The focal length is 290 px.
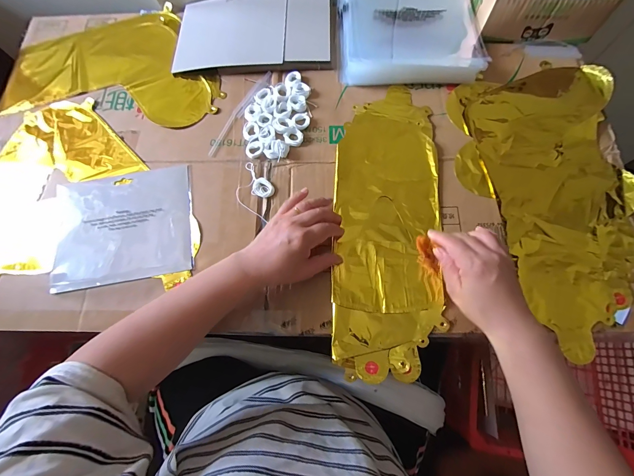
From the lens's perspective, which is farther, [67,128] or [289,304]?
[67,128]

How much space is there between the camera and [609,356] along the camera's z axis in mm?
690

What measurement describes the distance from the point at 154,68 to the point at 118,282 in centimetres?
37.7

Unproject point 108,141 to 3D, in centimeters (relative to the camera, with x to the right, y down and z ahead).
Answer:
(-33.9, -15.7, 48.0)

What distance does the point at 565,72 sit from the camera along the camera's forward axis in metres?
0.494

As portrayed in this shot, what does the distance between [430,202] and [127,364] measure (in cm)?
41.3

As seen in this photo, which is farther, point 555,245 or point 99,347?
point 555,245

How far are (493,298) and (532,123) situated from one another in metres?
0.301

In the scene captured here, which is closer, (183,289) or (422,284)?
(183,289)

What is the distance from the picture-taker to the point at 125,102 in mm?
504

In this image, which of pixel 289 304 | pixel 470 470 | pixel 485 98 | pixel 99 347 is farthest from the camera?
pixel 470 470

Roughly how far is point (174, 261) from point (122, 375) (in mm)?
162

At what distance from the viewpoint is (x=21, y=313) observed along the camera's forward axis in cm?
39.8

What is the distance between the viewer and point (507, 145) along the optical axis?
435mm

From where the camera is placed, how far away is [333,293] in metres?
0.389

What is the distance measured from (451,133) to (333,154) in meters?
0.184

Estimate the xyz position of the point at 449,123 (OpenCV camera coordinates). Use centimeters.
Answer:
(20.6, -17.9, 45.9)

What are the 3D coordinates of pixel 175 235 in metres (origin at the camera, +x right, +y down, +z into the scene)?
(-0.203, -0.003, 0.422)

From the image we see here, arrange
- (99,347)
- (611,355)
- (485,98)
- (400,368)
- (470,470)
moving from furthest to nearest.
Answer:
(611,355), (470,470), (485,98), (400,368), (99,347)

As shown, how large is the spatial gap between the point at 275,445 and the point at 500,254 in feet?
1.058

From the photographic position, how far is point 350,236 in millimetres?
412

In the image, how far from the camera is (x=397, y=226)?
415 mm

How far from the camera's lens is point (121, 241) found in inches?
16.88
